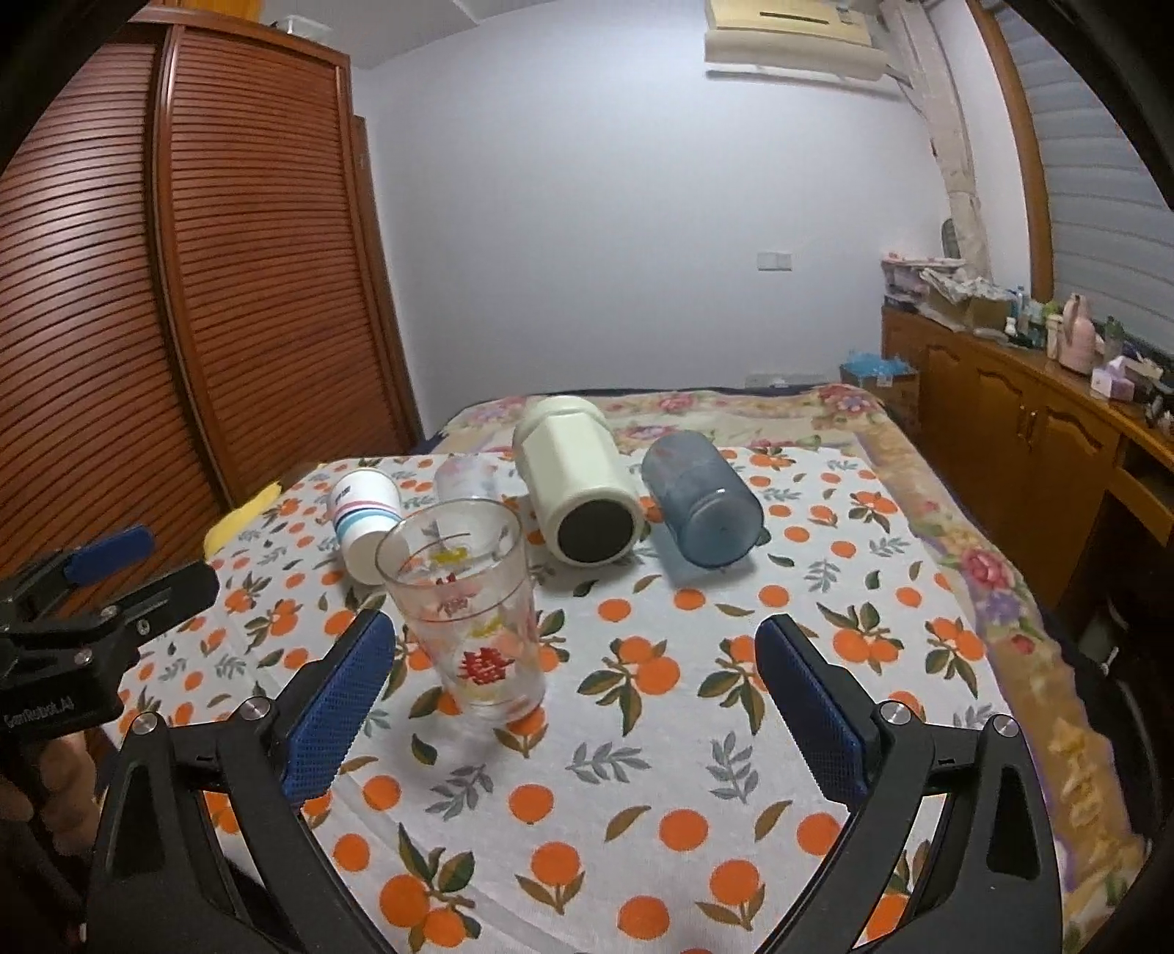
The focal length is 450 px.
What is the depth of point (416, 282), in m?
2.167
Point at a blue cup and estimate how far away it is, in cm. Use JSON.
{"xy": [699, 500], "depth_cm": 28.4}
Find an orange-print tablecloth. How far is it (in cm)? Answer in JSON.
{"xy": [662, 734], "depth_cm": 19.8}
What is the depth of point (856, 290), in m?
1.768
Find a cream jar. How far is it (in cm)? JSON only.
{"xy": [575, 485], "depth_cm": 29.4}
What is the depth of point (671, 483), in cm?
31.8
